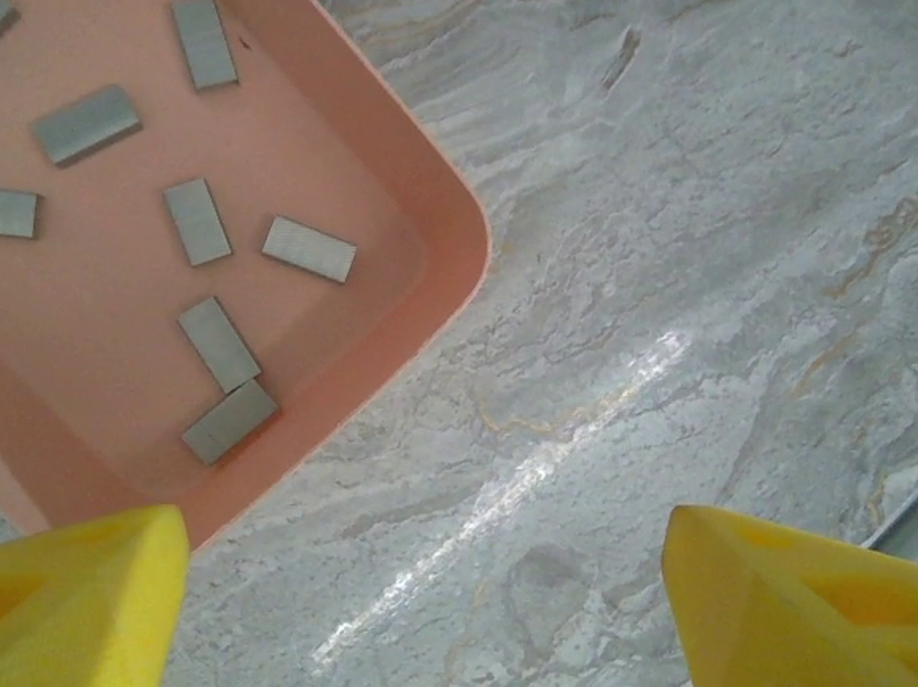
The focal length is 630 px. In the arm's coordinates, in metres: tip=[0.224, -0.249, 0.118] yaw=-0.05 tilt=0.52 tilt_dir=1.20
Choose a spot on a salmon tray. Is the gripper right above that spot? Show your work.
Salmon tray: pixel (425, 210)
Where the gripper would land: (365, 434)
Offset right in the image ~ 0.016 m
Offset up in the image ~ 0.068 m
Image right, in the arm's axes = (cos(yaw), sin(yaw)) = (cos(-0.05), sin(-0.05)) = (0.999, -0.050)
Image up, in the arm's axes = (-sin(yaw), cos(yaw)) = (0.050, 0.999)
Move = offset right * image right + offset up * image up = 0.016 * (0.999, -0.050) + 0.068 * (0.050, 0.999) = (0.019, 0.067) m
Target = tip + move = (0.224, -0.249) + (0.019, 0.067) = (0.243, -0.182) m
Length of the move = sqrt(0.019**2 + 0.067**2) = 0.070 m
Lined up (within 0.02 m)? 0.070 >= 0.02, so no
